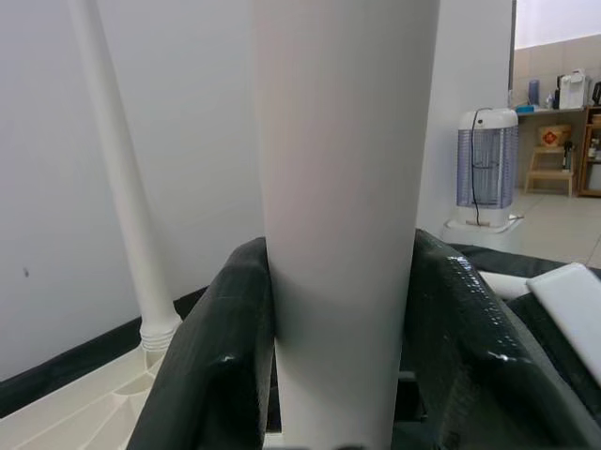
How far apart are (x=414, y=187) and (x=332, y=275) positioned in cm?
2.3

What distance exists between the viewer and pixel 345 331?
77 millimetres

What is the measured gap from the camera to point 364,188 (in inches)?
2.65

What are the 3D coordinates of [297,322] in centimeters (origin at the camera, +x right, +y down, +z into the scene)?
(-0.1, 2.1, 8.0)

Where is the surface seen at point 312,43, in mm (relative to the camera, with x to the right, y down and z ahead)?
(2, -30, 62)

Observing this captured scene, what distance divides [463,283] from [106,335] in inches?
19.47

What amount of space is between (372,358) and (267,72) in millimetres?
61

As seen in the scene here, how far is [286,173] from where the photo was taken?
0.230 feet

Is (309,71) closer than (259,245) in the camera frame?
Yes

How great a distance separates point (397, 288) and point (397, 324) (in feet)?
0.03

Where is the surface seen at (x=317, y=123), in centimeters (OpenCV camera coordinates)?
(0.3, -1.7, 6.5)

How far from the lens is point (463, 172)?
975mm

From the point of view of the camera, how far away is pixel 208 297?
0.07 m

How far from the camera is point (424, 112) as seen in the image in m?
0.07

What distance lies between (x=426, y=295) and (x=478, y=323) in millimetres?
16

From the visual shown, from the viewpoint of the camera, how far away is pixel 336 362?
0.267 ft

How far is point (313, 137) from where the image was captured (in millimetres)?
66

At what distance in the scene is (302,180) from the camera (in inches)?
2.71

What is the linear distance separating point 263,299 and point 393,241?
1.06 inches
